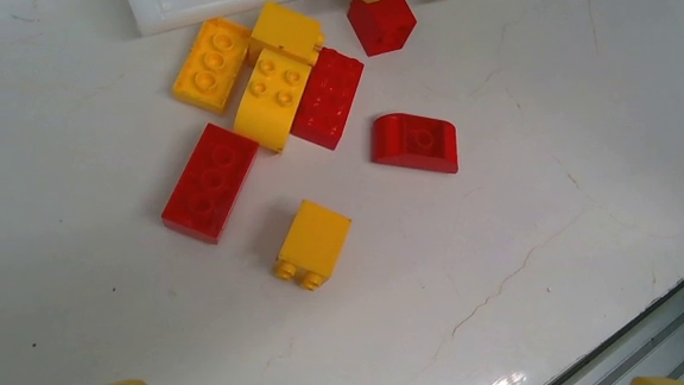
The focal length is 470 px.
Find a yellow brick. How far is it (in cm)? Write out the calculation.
Position in the image: (317, 233)
Edges: (298, 280), (328, 209)
Span in the image = √((328 - 298)² + (280 - 209)²) = 77 px
Physical span ≈ 4.5 cm
Depth = focal length · physical span / span in the image = 470 · 4.5 / 77 = 27.5 cm
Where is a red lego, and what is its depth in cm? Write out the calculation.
Position in the image: (196, 212)
Edges: (187, 233), (231, 132)
Span in the image = √((231 - 187)² + (233 - 132)²) = 110 px
Physical span ≈ 6.5 cm
Depth = focal length · physical span / span in the image = 470 · 6.5 / 110 = 27.8 cm
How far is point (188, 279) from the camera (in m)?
0.27
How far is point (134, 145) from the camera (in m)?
0.28
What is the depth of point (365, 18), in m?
0.33
